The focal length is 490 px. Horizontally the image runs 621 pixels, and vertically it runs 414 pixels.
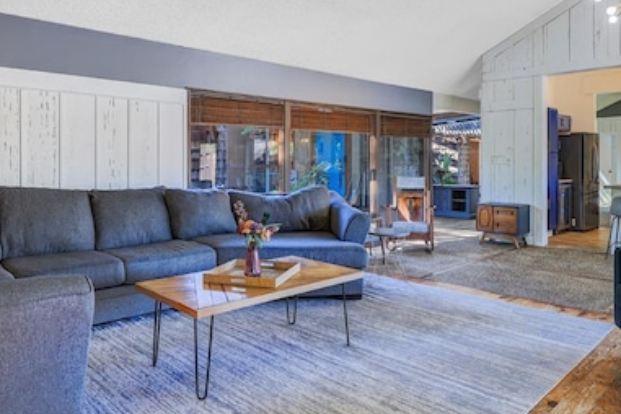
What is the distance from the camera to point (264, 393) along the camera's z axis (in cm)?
253

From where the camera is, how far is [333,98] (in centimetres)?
653

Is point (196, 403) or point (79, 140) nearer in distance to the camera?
point (196, 403)

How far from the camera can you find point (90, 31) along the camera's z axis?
14.8ft

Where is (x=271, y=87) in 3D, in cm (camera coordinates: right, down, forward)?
(-46, -144, 584)

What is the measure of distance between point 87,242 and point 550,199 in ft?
21.5

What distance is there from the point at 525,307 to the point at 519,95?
163 inches

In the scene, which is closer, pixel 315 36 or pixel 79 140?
pixel 79 140

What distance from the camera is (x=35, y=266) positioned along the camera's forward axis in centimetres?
341

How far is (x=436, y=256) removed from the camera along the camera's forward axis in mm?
6077

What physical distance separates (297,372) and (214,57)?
373cm

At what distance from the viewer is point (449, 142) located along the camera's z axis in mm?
12079

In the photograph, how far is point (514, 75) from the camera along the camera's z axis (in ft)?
23.1

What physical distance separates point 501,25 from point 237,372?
601cm

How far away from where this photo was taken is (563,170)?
8556 millimetres

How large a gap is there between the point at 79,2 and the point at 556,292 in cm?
487

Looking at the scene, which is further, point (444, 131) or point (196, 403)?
point (444, 131)

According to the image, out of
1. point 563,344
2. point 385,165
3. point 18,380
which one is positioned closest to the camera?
point 18,380

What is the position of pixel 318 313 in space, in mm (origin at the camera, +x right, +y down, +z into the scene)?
(72, 821, 3823)

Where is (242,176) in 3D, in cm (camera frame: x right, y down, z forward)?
(-79, -36, 580)

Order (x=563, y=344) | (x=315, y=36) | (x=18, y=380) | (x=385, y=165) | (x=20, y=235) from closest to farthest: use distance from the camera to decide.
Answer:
(x=18, y=380) < (x=563, y=344) < (x=20, y=235) < (x=315, y=36) < (x=385, y=165)

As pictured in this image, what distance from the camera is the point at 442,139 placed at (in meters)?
12.1

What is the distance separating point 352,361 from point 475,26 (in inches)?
207
